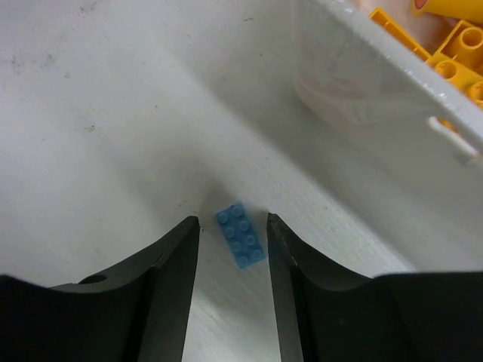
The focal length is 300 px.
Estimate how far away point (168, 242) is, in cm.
10.6
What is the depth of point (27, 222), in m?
0.162
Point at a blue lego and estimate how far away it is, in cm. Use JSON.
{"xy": [242, 239], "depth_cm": 15.2}
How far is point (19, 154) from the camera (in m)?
0.161
